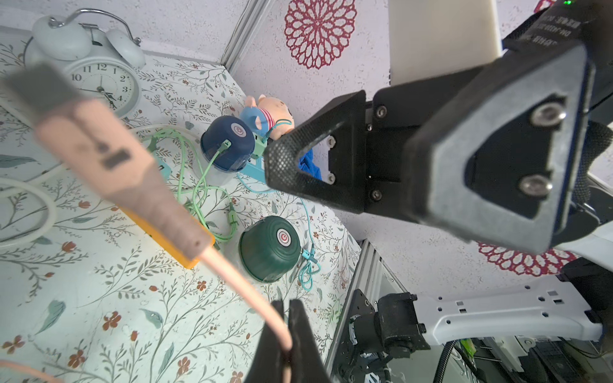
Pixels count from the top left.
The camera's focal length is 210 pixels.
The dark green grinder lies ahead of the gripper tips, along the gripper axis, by 168 mm.
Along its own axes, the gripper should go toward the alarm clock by 228 mm left and 103 mm up.
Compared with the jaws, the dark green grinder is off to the left.
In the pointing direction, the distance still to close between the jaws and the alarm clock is 230 mm.
